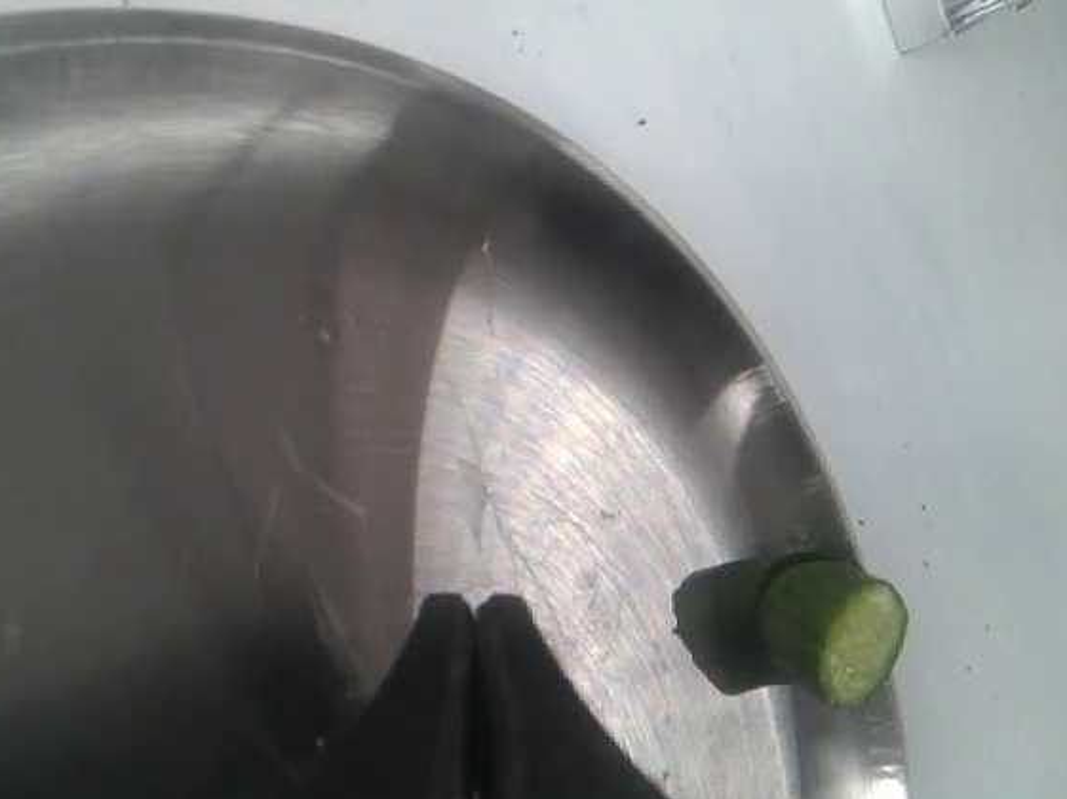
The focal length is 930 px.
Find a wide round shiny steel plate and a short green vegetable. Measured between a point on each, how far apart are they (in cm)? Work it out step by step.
Wide round shiny steel plate: at (261, 341), depth ≈ 12.1 cm
Short green vegetable: at (832, 619), depth ≈ 18.5 cm
Offset across the image ≈ 10.9 cm
Depth offset = 18.5 - 12.1 = 6.4 cm
Distance = √(offset across the image² + depth offset²) = √(10.9² + 6.4²) = 12.6 cm
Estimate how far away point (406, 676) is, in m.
0.093
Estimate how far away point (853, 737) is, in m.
0.217
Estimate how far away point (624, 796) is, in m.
0.074
